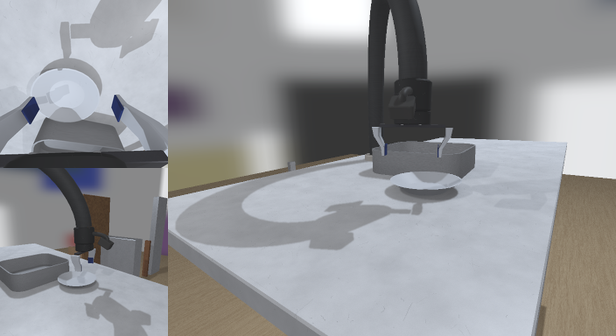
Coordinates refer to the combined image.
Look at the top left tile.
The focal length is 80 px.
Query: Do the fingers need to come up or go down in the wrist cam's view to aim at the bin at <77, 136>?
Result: down
